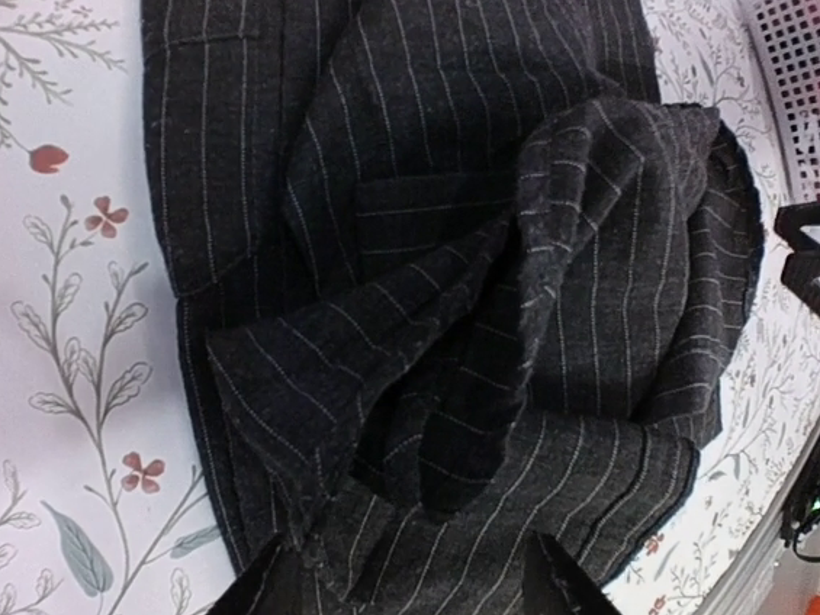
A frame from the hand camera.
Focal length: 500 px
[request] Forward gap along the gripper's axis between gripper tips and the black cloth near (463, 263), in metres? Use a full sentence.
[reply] Projected onto the approach axis, the distance from the fingertips to the black cloth near (463, 263) comes to 0.054m.
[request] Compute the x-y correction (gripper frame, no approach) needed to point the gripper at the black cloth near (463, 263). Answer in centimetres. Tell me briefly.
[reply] It's 1.2cm right and 4.4cm up.
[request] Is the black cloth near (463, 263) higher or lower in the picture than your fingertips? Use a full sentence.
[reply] The black cloth near (463, 263) is higher in the picture.
